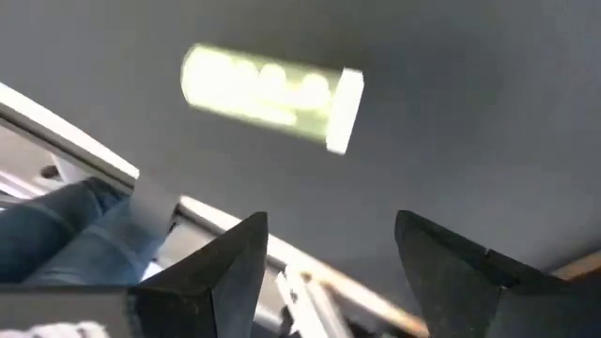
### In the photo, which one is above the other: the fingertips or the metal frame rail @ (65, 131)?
the metal frame rail @ (65, 131)

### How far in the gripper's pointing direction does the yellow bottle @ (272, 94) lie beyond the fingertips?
roughly 2.2 cm

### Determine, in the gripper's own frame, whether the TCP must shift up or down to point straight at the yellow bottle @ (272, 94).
up

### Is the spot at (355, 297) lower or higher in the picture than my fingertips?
lower

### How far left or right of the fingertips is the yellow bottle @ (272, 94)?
left: 2.2 cm

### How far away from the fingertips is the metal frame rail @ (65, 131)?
roughly 15.5 cm

